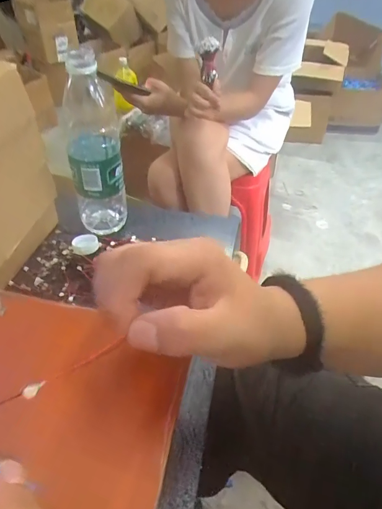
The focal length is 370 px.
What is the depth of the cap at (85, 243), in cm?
48.2
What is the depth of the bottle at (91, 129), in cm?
46.0
